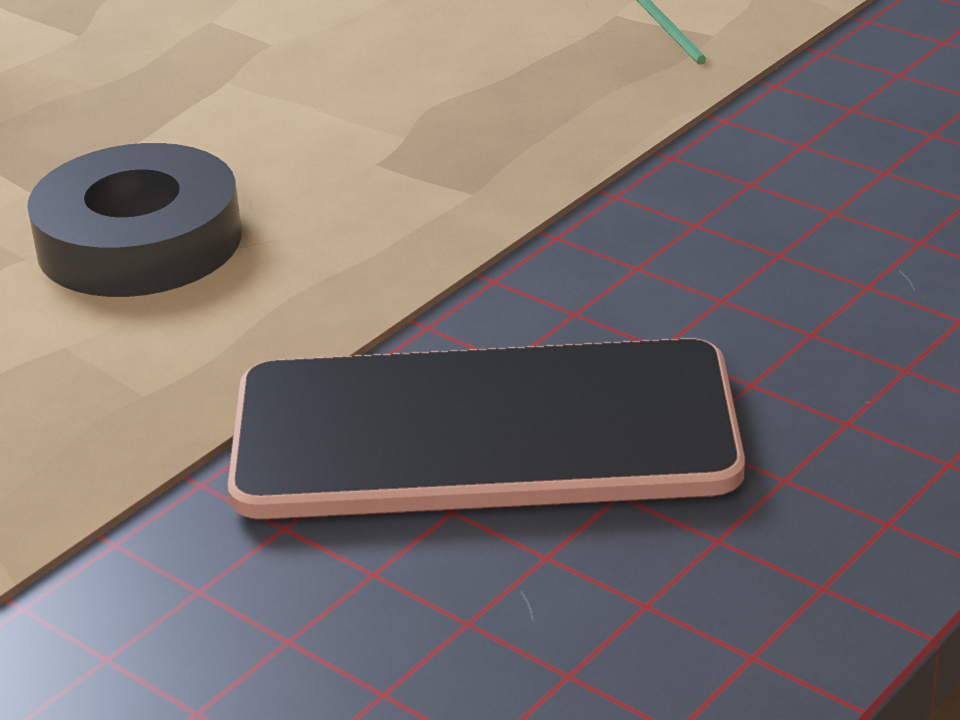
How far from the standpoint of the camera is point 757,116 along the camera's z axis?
785mm

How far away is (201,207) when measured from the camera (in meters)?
0.706

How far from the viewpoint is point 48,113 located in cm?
80.7

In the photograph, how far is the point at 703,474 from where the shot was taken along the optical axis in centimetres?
59.3

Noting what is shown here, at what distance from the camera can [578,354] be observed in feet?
2.113

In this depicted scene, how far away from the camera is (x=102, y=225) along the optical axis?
0.699 metres

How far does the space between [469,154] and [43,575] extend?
0.251 m

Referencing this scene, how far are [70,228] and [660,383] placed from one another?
0.674 feet

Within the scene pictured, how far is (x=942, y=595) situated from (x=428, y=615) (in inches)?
5.34

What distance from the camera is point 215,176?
722mm

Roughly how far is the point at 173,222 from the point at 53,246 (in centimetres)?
4.0

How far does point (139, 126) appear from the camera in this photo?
79.5 centimetres

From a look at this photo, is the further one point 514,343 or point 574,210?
point 574,210

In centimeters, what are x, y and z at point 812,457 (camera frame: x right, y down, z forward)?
(9.6, 2.8, 61.5)

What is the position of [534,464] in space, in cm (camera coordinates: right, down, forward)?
(1.5, 2.9, 60.0)

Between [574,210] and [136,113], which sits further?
[136,113]

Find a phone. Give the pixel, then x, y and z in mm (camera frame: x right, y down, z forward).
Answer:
[484,429], at (1, 20, 615)

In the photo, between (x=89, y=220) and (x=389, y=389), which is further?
(x=89, y=220)
